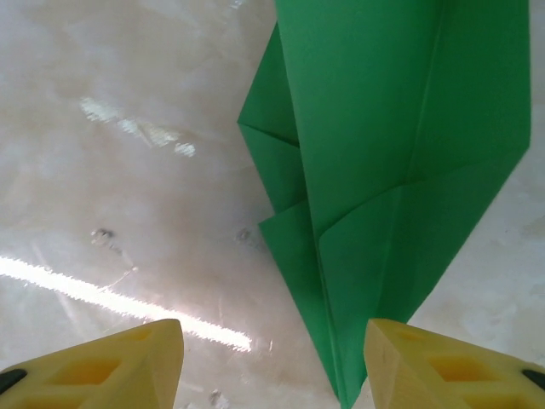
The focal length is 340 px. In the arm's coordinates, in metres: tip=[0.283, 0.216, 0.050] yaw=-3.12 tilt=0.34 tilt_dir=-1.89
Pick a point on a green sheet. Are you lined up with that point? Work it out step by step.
Green sheet: pixel (385, 119)
Where the gripper would land: (261, 282)
Offset right in the image: about 0.042 m
Offset up in the image: about 0.062 m
Image right, in the arm's axes = (cos(yaw), sin(yaw)) = (cos(-3.12), sin(-3.12)) = (-1.000, -0.022)
Image up, in the arm's axes = (-sin(yaw), cos(yaw)) = (0.022, -1.000)
Move = offset right * image right + offset up * image up = 0.042 * (-1.000, -0.022) + 0.062 * (0.022, -1.000) = (-0.041, -0.063) m
Goal = tip + move = (0.283, 0.216) + (-0.041, -0.063) = (0.242, 0.153) m
Distance to move = sqrt((-0.041)^2 + (-0.063)^2) = 0.075 m
Lined up (within 0.02 m)? 0.075 >= 0.02, so no
